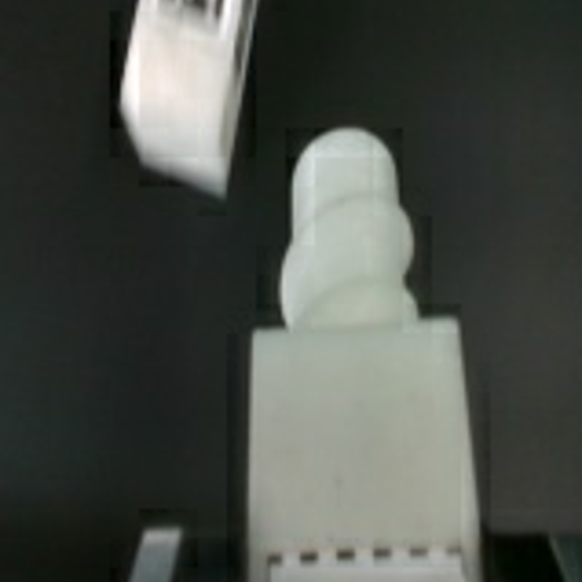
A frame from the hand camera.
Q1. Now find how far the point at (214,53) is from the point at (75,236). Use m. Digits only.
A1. 0.063

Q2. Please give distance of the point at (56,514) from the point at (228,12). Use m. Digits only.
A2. 0.107

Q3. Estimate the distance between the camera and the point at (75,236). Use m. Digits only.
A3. 0.204

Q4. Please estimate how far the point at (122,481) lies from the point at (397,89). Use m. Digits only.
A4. 0.124

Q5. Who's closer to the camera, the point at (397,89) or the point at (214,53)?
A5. point at (214,53)

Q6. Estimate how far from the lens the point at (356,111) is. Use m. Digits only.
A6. 0.212

